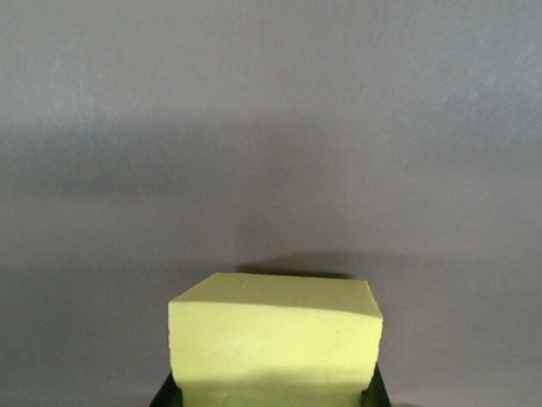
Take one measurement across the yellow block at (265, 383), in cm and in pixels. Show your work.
Real size ≈ 5.6 cm
Edge pixels: (178, 383), (367, 383)
Size in the image = 367 - 178 = 189 px
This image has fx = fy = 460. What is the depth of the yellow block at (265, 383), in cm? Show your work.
Distance = focal length × real size / size in the image = 460 × 5.6 / 189 = 13.6 cm
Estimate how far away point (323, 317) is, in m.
0.129
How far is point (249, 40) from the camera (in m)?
0.182
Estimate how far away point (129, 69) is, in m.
0.187
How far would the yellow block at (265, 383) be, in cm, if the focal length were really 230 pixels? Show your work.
Distance = focal length × real size / size in the image = 230 × 5.6 / 189 = 6.8 cm
